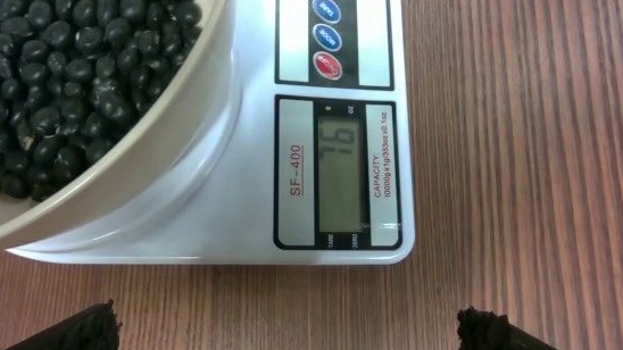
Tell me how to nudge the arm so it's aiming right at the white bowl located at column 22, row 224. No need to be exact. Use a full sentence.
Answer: Relative to where the gripper currently aims, the white bowl located at column 22, row 224 lies 5 centimeters left and 4 centimeters up.
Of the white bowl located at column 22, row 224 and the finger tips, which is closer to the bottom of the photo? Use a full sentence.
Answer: The finger tips are nearer the bottom of the photo than the white bowl located at column 22, row 224.
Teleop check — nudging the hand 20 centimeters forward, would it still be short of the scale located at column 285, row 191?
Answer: nope
